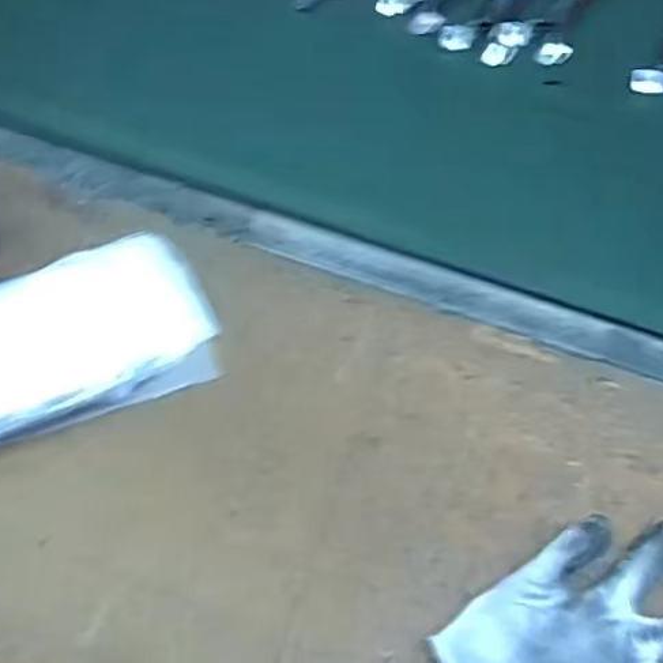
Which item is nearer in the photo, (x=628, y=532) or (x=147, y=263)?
(x=628, y=532)

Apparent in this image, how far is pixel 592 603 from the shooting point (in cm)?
46.8

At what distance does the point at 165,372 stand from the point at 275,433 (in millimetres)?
85

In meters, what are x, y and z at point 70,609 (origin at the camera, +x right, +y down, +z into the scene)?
(-0.142, 0.146, 0.472)

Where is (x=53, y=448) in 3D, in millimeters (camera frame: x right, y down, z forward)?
(-170, 66, 508)

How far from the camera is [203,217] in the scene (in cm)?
58.9

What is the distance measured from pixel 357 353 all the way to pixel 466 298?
95 millimetres

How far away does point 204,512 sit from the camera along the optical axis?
19.43 inches

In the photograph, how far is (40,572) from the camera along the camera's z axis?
18.93 inches

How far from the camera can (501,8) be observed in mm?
713

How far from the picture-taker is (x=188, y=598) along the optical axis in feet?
1.558

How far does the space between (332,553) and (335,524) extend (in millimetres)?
16

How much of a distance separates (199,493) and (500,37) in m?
0.498

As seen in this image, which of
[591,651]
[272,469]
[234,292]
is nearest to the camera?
[591,651]

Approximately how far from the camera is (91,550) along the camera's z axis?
0.487m

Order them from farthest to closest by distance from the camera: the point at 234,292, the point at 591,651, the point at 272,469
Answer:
1. the point at 234,292
2. the point at 272,469
3. the point at 591,651

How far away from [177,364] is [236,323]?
0.158 feet

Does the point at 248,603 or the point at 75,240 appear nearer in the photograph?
the point at 248,603

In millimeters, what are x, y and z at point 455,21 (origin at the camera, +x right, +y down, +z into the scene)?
(123, -309, 702)

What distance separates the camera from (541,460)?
1.673 ft

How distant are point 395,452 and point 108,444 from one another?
181mm

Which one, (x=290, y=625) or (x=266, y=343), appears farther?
(x=266, y=343)

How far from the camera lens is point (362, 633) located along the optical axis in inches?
18.28
